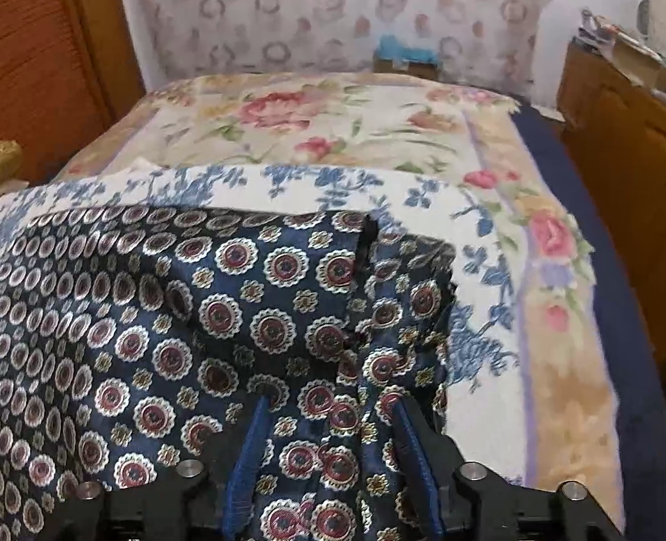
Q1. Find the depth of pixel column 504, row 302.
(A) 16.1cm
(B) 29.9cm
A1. A

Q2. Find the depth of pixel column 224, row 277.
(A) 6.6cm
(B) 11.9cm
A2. B

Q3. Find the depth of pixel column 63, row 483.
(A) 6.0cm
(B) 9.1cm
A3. B

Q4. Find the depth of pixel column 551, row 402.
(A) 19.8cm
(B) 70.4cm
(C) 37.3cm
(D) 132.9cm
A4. C

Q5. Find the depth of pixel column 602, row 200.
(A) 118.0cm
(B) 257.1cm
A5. A

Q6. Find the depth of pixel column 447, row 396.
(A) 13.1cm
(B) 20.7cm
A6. A

